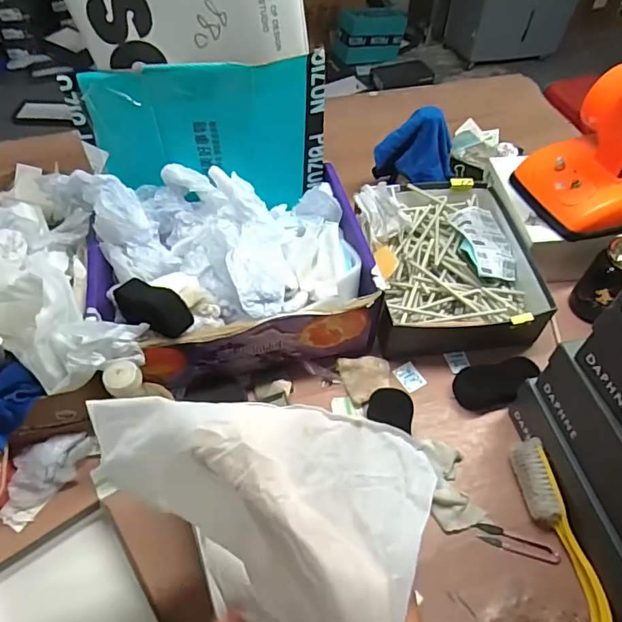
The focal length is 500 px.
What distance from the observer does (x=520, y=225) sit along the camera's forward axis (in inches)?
32.41

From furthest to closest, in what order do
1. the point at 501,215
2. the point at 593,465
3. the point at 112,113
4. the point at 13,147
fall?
the point at 13,147, the point at 501,215, the point at 112,113, the point at 593,465

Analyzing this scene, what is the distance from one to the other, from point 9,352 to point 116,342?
166 mm

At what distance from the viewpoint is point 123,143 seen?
2.433 ft

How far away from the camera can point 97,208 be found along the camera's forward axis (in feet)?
2.333

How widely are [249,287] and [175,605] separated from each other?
1.307ft

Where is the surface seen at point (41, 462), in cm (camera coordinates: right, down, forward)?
(-35.2, 19.8, 65.2)

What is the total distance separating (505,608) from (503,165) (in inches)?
27.36

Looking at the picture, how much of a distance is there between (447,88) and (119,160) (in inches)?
32.22

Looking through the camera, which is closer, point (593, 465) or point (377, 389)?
point (593, 465)

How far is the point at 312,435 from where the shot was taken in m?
0.389

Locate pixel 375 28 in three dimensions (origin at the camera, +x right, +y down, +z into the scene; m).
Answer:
(0.322, -1.412, 2.500)

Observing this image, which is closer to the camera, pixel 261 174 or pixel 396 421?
pixel 396 421

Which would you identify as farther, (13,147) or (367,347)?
(13,147)

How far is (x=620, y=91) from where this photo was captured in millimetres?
733

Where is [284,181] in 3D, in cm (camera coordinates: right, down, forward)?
(-4.5, -21.5, 83.0)

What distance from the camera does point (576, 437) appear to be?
0.598m

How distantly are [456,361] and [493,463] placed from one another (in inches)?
6.35

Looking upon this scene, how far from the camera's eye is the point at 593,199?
0.776 meters

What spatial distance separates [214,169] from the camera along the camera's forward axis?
0.779 metres

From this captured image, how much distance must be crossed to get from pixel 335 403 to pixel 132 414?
0.399 metres

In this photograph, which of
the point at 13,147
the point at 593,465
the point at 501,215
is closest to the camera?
the point at 593,465

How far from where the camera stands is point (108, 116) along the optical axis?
70.4 centimetres
